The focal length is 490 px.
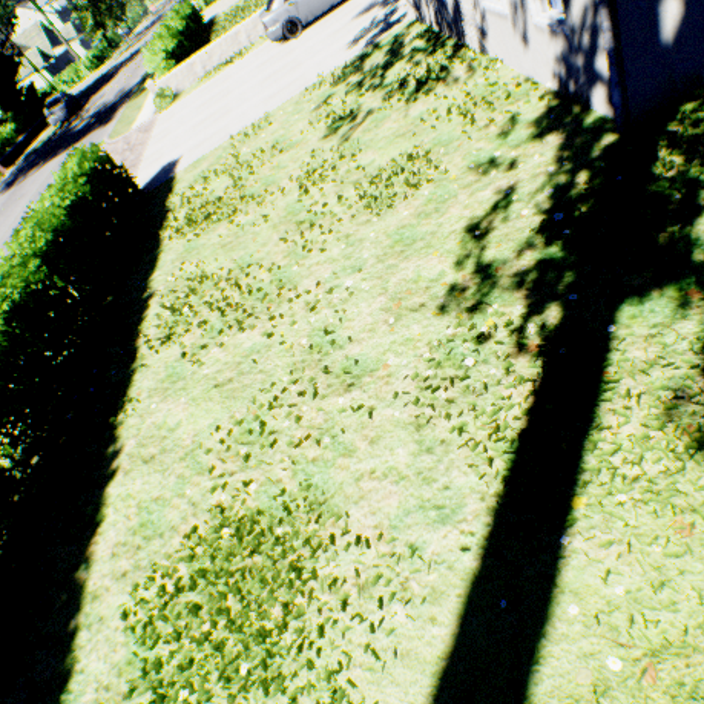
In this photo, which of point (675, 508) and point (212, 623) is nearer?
point (675, 508)

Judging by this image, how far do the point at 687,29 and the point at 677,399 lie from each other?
450 cm

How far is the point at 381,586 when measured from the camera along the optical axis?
3906mm

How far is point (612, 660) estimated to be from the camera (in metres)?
2.81

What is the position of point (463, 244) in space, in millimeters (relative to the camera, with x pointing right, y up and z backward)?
(1440, 1362, -6138)

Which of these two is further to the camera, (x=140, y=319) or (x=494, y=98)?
(x=140, y=319)

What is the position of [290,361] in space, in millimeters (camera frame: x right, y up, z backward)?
(-764, -118, -6437)

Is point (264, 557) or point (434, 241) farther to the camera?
point (434, 241)

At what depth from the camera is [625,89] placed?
5.62 metres

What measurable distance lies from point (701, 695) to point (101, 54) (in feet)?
274

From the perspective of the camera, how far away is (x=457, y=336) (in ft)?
17.0

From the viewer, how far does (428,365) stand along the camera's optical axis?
507 centimetres

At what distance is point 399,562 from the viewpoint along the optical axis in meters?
3.95

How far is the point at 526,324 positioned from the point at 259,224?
6.39 metres

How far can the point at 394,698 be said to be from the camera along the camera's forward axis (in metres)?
3.35

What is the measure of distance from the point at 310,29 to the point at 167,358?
16544 mm

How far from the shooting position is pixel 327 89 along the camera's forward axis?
13194 mm

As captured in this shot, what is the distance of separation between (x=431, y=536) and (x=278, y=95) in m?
14.8

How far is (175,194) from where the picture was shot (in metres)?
13.6

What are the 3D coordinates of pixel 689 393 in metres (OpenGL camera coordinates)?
(2.61, -0.32, -3.57)

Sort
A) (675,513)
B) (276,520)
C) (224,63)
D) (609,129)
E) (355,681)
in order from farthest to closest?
1. (224,63)
2. (609,129)
3. (276,520)
4. (355,681)
5. (675,513)

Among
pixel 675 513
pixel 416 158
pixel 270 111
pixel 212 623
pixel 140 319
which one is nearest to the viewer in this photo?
pixel 675 513

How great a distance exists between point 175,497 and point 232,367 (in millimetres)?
1913
